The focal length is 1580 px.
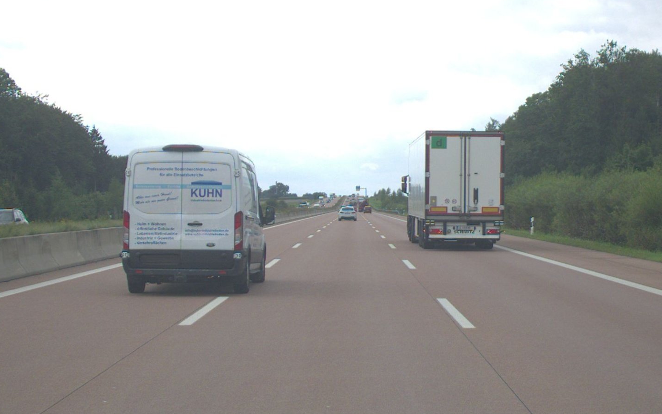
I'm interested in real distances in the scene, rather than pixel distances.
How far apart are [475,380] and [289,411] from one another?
273 cm

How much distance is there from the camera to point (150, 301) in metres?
23.8

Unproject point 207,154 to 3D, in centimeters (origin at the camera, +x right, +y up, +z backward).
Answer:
(-183, 77, -2359)

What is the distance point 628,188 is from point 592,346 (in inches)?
2289

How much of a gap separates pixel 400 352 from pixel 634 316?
6107 mm

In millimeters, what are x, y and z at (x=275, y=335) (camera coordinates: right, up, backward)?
(-638, -1457, -18049)

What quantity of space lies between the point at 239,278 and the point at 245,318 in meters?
3.17

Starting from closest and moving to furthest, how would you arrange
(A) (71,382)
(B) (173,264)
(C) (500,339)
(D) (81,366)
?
1. (A) (71,382)
2. (D) (81,366)
3. (C) (500,339)
4. (B) (173,264)

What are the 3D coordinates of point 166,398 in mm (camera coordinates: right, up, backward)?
(-1265, -1470, -12213)

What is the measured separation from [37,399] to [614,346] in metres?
7.06

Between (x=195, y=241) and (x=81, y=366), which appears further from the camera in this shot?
(x=195, y=241)

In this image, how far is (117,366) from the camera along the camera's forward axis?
14587mm

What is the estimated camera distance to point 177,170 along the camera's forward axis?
23.6m

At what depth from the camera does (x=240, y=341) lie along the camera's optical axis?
56.5ft

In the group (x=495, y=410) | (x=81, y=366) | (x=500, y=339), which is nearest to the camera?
(x=495, y=410)

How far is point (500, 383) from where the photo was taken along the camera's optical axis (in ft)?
43.7

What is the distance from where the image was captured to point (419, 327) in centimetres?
1904

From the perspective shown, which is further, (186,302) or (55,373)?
(186,302)

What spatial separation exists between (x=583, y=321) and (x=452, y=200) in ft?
101

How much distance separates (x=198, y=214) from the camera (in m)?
23.5

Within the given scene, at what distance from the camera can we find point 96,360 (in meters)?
15.2

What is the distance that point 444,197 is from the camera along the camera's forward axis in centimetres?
5035

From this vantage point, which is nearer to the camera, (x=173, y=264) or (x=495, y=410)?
(x=495, y=410)
